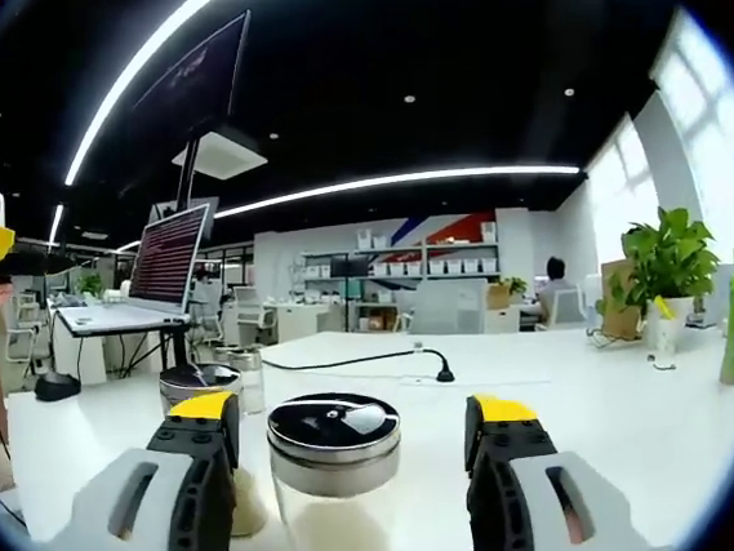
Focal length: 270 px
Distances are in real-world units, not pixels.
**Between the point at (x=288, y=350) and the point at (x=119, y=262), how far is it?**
5.36 metres

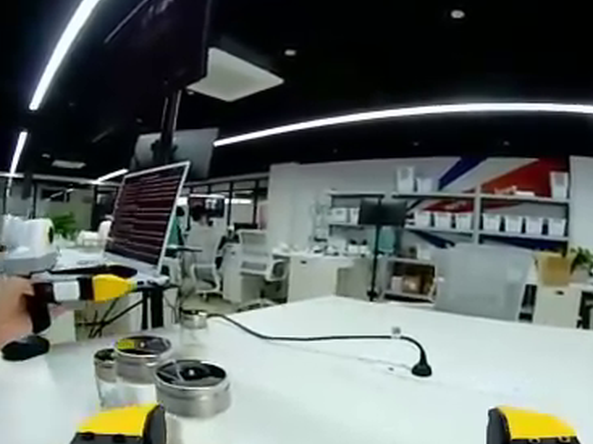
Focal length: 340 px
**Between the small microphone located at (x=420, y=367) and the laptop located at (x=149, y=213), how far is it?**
0.64 metres

